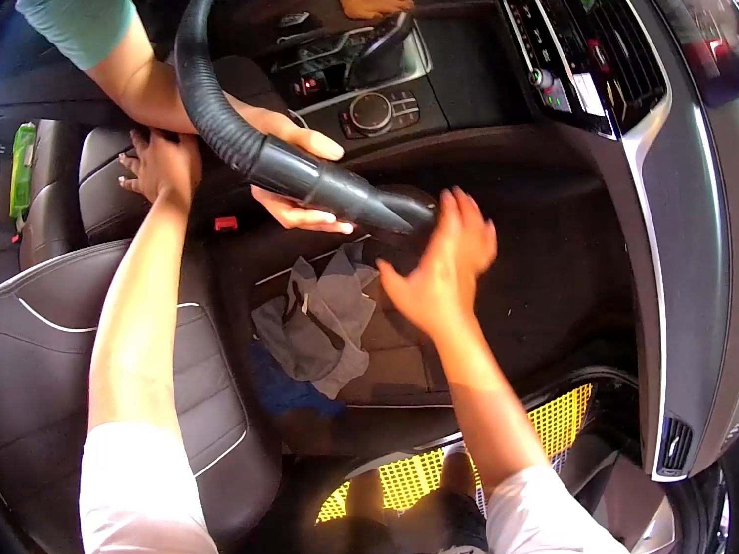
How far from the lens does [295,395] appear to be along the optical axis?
56.2 centimetres

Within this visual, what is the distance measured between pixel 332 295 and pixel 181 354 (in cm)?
29.0

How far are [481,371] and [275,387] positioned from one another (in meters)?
0.417

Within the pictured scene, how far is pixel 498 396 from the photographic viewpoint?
0.298 meters

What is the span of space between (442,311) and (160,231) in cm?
31.2

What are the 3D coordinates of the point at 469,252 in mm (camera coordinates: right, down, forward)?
(108, -27, 318)

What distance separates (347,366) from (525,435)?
33.5cm

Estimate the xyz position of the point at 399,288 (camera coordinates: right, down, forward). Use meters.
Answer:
(0.033, 0.013, 0.340)

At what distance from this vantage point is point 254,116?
25.2cm

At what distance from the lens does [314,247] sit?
1.793ft

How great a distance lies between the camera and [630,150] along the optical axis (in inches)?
7.98

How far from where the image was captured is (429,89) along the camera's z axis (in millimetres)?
365

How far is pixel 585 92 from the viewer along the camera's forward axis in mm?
225

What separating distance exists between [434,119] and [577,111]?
194mm

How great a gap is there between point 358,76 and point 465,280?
32.0cm

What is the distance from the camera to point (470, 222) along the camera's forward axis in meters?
0.308

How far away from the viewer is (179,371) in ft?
1.429

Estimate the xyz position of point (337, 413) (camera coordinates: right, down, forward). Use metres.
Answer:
(-0.069, 0.279, 0.583)
